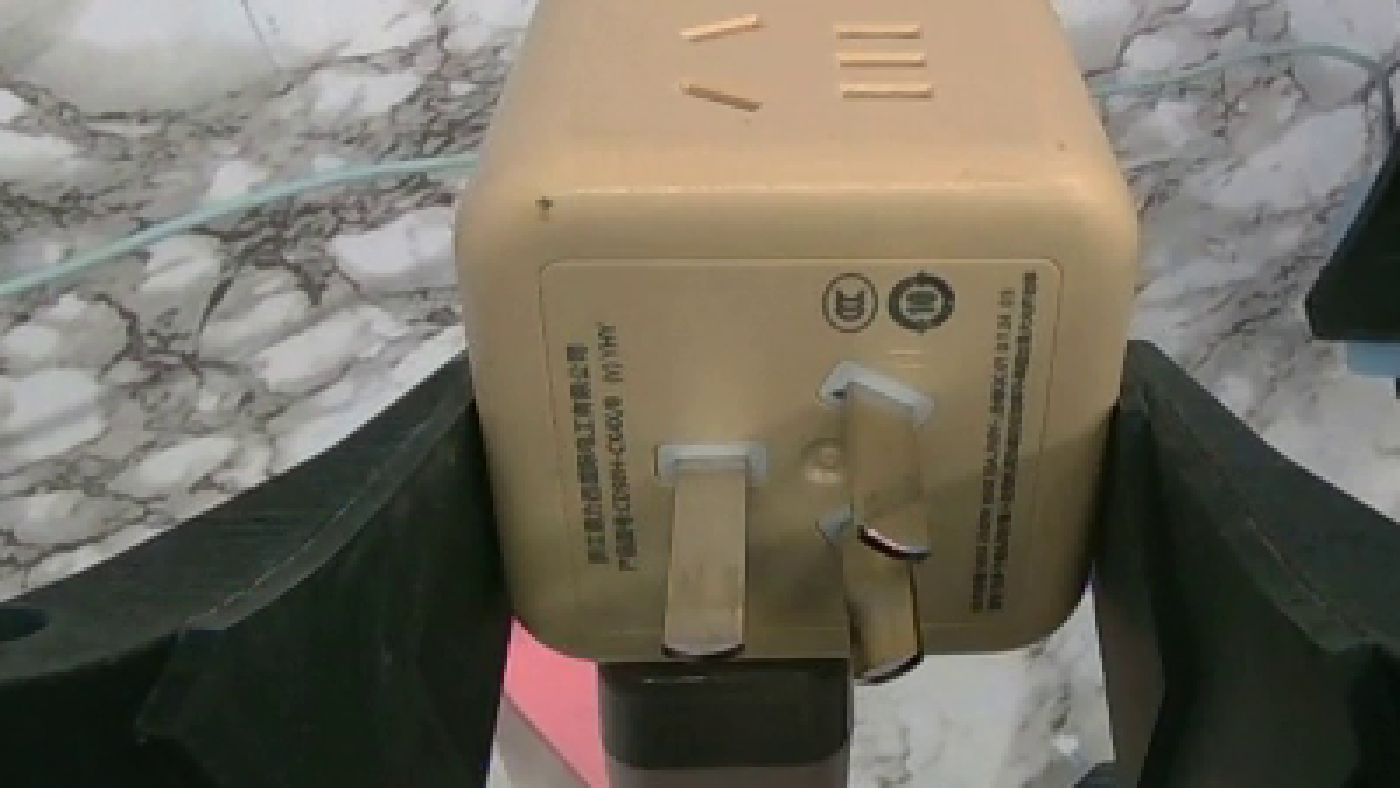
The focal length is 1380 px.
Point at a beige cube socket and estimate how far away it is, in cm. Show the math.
Location: (796, 218)
Edges: (462, 299), (1127, 312)
Size in pixels = √((1127 - 462)² + (312 - 299)²) = 665 px
Actual size ≈ 5.5 cm
Distance = focal length × actual size / size in pixels = 1380 × 5.5 / 665 = 11.4 cm
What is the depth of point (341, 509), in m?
0.10
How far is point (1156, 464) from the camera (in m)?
0.12
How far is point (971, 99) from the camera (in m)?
0.12
